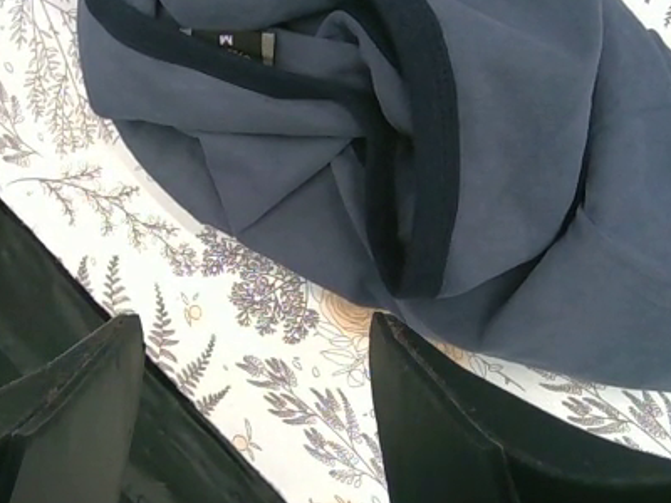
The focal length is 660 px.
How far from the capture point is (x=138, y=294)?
0.355 metres

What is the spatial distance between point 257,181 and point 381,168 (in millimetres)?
59

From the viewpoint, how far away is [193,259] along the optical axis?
1.139 feet

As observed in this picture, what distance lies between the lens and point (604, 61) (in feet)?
0.733

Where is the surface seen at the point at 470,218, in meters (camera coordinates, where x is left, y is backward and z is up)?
(-0.047, -0.239, 0.012)

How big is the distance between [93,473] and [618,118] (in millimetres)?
196

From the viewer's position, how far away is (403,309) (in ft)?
0.950

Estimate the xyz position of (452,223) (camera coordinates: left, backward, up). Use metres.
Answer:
(-0.040, -0.238, 0.010)

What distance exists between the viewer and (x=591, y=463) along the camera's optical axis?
71 mm

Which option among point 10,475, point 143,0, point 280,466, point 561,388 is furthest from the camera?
point 280,466

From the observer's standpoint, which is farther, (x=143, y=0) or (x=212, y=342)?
(x=212, y=342)

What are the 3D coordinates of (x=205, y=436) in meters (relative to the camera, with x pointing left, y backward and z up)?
(0.071, -0.352, -0.100)

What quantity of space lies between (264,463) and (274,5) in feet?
0.742

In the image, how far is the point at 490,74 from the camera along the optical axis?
21.8cm

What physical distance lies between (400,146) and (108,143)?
176 millimetres

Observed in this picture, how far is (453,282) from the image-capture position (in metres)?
0.250

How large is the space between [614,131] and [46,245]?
297 millimetres

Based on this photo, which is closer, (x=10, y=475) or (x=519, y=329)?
(x=10, y=475)

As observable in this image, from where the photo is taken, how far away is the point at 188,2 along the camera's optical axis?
257mm

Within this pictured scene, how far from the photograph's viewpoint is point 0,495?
0.218ft

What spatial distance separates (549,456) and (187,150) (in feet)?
0.857

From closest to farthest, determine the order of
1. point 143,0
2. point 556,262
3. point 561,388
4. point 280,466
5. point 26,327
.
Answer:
point 556,262 < point 143,0 < point 561,388 < point 280,466 < point 26,327

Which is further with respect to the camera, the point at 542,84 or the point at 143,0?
the point at 143,0
